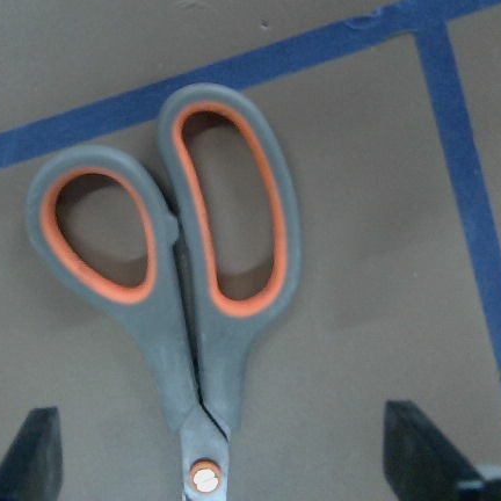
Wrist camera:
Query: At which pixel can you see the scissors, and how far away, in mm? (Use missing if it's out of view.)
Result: 183,314, 165 mm
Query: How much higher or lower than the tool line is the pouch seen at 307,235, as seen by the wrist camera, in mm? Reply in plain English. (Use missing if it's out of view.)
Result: missing
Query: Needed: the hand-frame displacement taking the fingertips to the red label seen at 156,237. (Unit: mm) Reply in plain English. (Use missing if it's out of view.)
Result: missing
